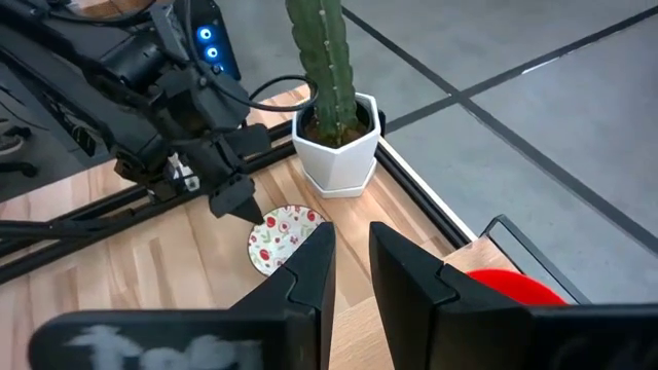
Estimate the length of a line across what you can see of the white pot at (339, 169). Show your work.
Real span ≈ 12.5 cm
Opposite edges: (302, 162), (379, 138)
Apparent span = √((379 - 302)² + (162 - 138)²) = 81 px
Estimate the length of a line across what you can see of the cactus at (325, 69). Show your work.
Real span ≈ 5.8 cm
Opposite edges: (307, 74), (350, 64)
Apparent span = √((350 - 307)² + (74 - 64)²) = 44 px
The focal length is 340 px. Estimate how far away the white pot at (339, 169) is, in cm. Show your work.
Distance = focal length · real span / apparent span = 340 · 12.5 / 81 = 52.5 cm
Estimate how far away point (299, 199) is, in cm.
58.4
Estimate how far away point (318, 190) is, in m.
0.576
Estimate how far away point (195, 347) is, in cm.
3.5
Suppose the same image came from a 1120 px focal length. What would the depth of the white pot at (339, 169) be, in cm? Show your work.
Distance = focal length · real span / apparent span = 1120 · 12.5 / 81 = 172.8 cm
